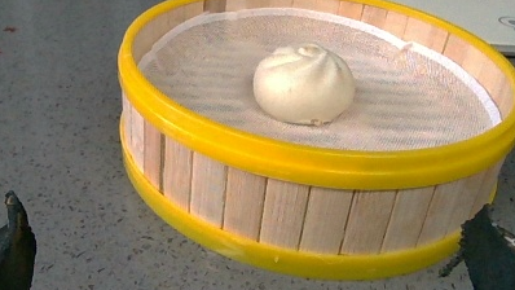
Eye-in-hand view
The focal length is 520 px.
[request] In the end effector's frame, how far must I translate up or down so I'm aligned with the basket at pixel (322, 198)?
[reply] 6.1 cm down
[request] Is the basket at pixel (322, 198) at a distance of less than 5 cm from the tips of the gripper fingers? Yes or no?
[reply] no
